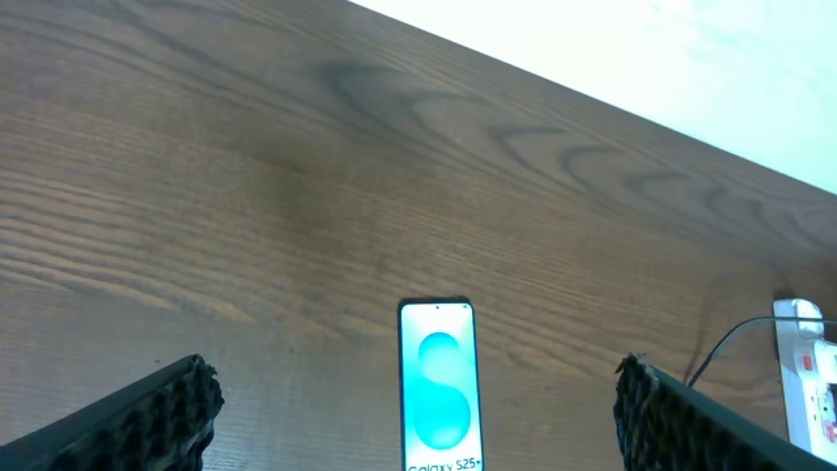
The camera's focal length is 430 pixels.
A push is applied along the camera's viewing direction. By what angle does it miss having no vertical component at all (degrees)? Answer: 66°
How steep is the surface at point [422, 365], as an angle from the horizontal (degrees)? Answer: 6°
